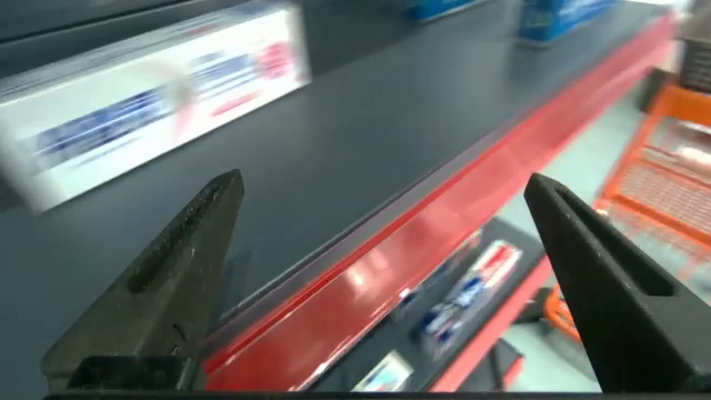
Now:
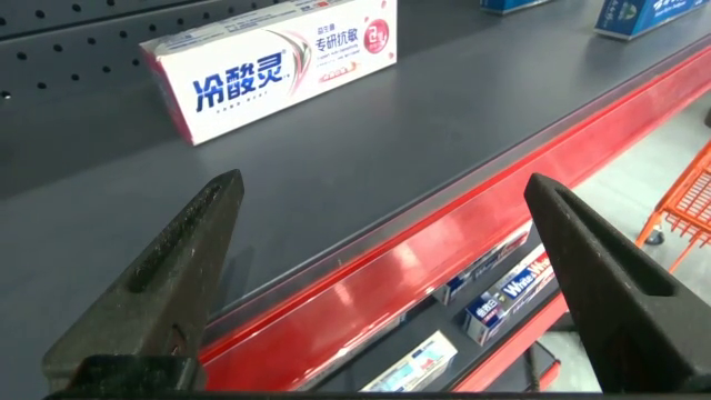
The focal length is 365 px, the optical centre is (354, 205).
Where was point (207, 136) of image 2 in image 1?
[71, 193]
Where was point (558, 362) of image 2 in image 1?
[521, 356]
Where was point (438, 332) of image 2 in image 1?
[393, 352]
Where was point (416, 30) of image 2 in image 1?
[331, 45]
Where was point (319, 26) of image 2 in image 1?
[202, 54]
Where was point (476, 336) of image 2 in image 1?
[430, 352]
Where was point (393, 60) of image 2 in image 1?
[302, 82]
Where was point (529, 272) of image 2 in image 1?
[477, 280]
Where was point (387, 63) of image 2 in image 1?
[294, 87]
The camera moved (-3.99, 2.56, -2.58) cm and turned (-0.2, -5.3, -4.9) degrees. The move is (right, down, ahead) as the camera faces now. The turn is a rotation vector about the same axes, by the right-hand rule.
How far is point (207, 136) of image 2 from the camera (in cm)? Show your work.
Same point in image 1: (71, 193)
Lens distortion: small
Without the rotation = (71, 193) rotated by (0.2, 5.3, 4.9) degrees = (123, 171)
Parallax in x = 123 - 207 = -84 px
Pixels from centre = 123 - 354 = -231 px
Depth = (focal length * move right - pixels from centre * move ahead) / parallax = (365 * (-3.99) - (-231) * (-2.58)) / (-84) = (-1456.35 - 595.98) / (-84) = -2052.33 / (-84) = 24.4 cm
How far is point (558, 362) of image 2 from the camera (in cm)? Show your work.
Same point in image 1: (521, 356)
Lens distortion: small
Without the rotation = (521, 356) rotated by (0.2, 5.3, 4.9) degrees = (549, 377)
Parallax in y = 377 - 362 = 15 px
Pixels from centre = 377 - 205 = 172 px
Depth = (focal length * move down - pixels from centre * move ahead) / parallax = (365 * 2.56 - 172 * (-2.58)) / 15 = (934.4 - (-443.76)) / 15 = 1378.16 / 15 = 91.9 cm
